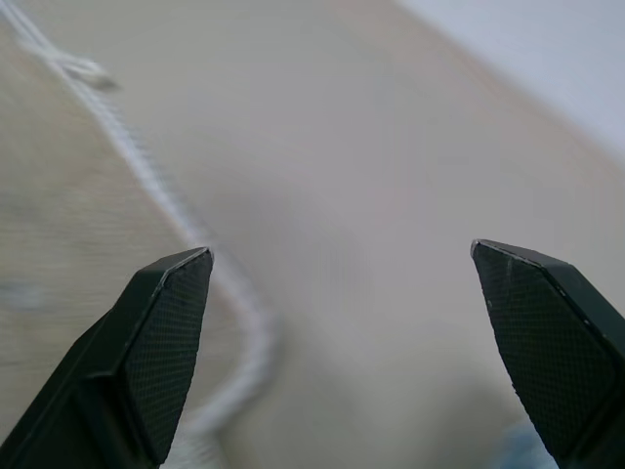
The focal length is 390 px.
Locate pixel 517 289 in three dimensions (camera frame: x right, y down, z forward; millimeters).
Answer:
(45, 12, 82)

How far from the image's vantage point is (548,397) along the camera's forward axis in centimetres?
7.2

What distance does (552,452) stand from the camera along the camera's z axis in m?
0.071

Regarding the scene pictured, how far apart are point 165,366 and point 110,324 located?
1.4 centimetres

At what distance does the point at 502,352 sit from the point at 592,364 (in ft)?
0.092

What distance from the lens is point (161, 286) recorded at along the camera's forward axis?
7.2cm

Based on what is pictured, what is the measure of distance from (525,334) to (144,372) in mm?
74

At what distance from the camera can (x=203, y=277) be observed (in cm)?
9.7

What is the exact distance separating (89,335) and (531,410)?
0.084 meters

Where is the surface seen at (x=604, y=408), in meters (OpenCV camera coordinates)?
(0.046, 0.028, 0.060)

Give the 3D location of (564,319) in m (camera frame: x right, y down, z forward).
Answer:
(0.045, 0.015, 0.067)

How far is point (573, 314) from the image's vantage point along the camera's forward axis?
65 millimetres

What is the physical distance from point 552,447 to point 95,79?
320 millimetres

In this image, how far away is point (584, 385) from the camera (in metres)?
0.062

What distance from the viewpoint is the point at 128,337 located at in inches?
2.43

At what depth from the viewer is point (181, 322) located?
0.080 metres

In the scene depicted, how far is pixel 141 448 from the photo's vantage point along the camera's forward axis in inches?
2.58
